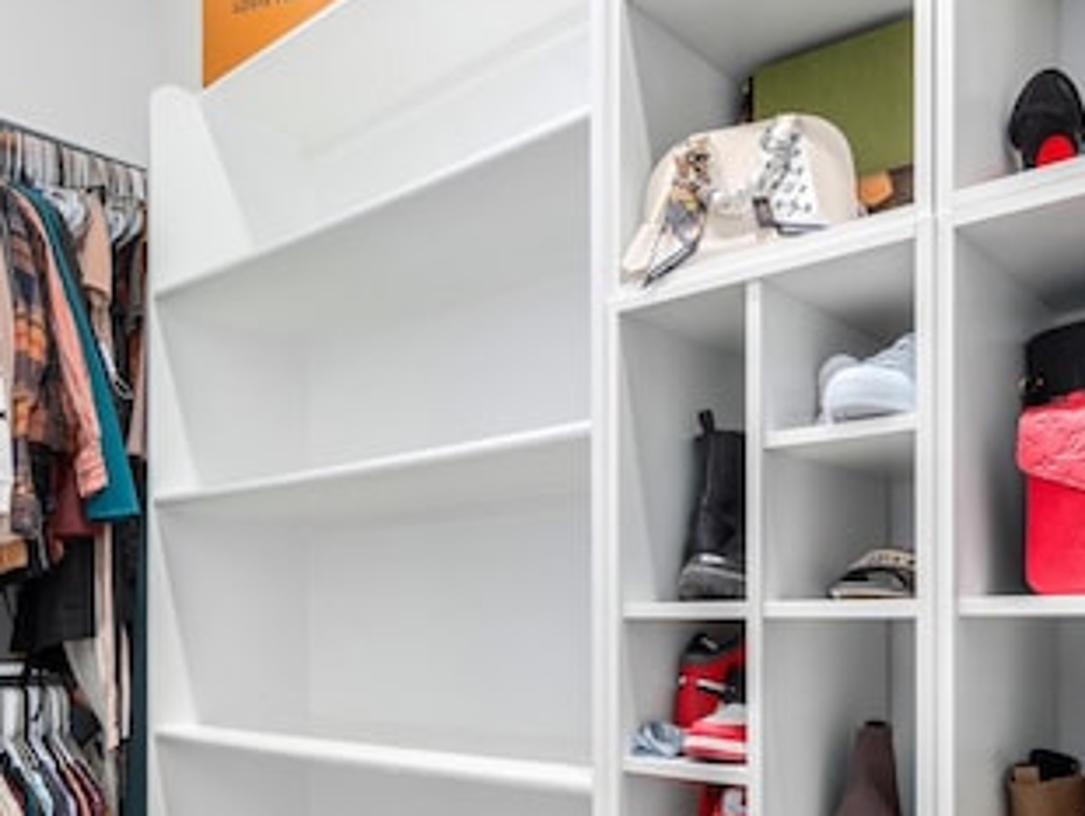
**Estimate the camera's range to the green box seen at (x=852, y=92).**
1.26 m

